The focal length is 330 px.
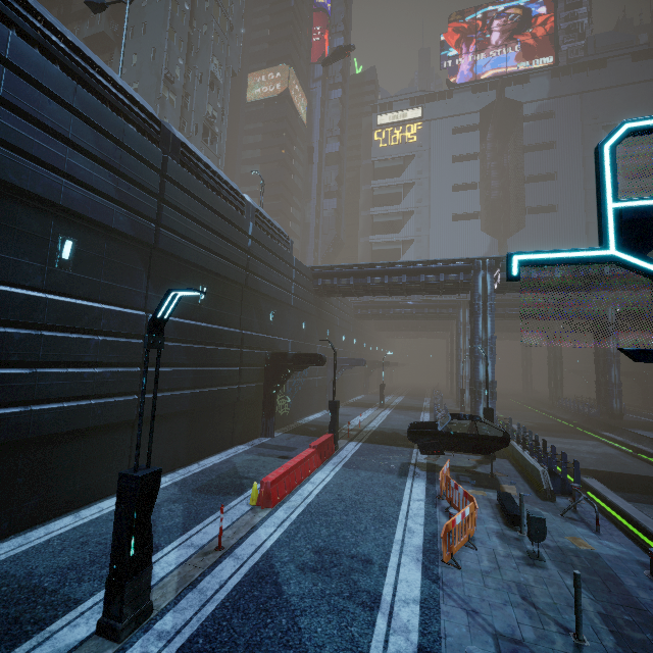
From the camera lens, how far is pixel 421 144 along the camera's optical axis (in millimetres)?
66625

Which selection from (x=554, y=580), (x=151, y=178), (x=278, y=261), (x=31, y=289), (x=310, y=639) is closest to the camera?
(x=310, y=639)

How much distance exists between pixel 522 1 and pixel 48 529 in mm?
99017

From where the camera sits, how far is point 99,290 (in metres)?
9.91

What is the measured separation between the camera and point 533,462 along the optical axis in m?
13.0

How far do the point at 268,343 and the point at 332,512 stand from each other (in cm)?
1156

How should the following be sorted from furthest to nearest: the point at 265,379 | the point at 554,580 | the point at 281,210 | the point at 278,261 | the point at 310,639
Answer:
the point at 281,210 → the point at 278,261 → the point at 265,379 → the point at 554,580 → the point at 310,639

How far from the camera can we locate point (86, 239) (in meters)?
9.52

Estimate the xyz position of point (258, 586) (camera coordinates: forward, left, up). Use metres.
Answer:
(6.51, 1.35, -5.18)

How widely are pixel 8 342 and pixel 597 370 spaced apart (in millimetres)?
45448

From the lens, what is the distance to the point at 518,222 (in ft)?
213

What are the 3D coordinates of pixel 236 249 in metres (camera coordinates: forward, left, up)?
(16.42, 4.54, 3.87)

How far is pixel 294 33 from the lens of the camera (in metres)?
60.1

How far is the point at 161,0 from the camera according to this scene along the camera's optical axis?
30.2m

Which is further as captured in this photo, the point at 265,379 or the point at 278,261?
the point at 278,261

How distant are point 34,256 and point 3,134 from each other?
2760 millimetres

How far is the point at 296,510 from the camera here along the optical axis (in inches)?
388

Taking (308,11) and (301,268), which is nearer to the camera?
(301,268)

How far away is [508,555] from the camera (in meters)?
7.95

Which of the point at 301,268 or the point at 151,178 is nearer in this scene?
the point at 151,178

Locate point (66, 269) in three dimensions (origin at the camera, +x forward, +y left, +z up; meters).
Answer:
(9.02, 7.17, 1.56)

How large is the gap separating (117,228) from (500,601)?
13616mm

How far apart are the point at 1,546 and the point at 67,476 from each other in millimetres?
1838
